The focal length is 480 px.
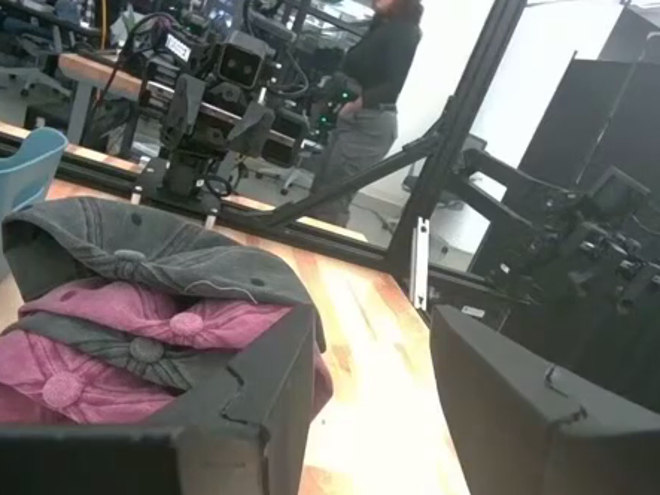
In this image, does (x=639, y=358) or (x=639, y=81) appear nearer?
(x=639, y=358)

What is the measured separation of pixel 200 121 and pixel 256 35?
0.14m

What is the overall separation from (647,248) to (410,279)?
344 millimetres

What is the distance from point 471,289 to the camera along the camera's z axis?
82.9 centimetres

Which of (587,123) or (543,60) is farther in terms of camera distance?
(543,60)

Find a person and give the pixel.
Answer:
(374, 82)

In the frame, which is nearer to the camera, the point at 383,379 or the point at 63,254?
the point at 63,254

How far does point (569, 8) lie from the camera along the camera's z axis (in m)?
2.98

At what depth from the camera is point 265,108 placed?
550mm

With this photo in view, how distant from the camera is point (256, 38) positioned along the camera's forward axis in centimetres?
57.5

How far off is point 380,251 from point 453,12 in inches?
124.99

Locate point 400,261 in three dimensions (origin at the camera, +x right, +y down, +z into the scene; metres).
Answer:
(0.114, 0.023, 0.787)

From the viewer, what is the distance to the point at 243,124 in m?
0.56

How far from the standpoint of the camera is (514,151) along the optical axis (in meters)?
3.21

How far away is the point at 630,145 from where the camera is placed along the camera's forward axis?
220.0cm

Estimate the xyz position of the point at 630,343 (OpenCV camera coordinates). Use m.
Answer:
(1.269, 0.405, 2.015)

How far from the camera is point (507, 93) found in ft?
10.31

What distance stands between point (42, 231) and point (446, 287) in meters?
0.65
